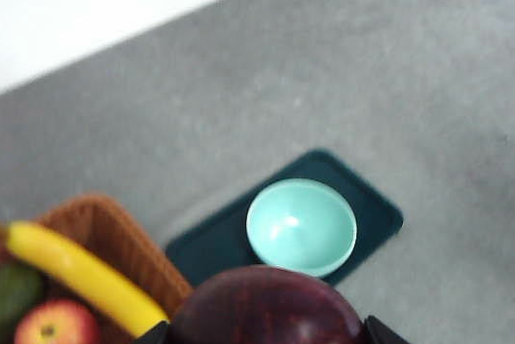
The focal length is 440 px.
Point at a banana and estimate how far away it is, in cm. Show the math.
Pixel: (76, 269)
Endpoints: (65, 286), (88, 251)
Size in the image = √((88 − 65)² + (286 − 251)²) = 42 px
Real size ≈ 4.0 cm
Distance from the camera = focal length × real size ÷ size in the image = 440 × 4.0 ÷ 42 = 41.9 cm
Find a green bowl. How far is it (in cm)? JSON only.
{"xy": [302, 226], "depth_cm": 53.8}
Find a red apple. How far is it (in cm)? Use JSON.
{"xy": [55, 336], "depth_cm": 38.1}
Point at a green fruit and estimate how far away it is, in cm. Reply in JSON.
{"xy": [6, 297], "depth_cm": 41.1}
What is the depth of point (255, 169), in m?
0.595
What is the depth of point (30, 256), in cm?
41.8
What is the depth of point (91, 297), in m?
0.429
